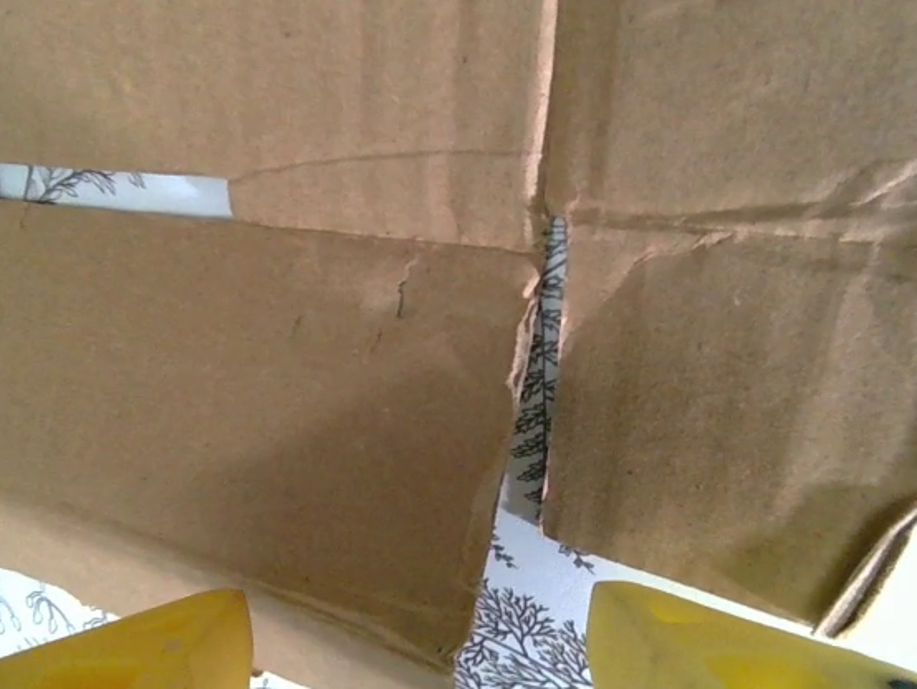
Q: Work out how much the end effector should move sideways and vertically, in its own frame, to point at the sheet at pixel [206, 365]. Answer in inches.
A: 1.4in to the left, then 1.1in up
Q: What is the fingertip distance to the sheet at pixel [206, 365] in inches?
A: approx. 2.1in
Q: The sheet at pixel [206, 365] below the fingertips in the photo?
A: no
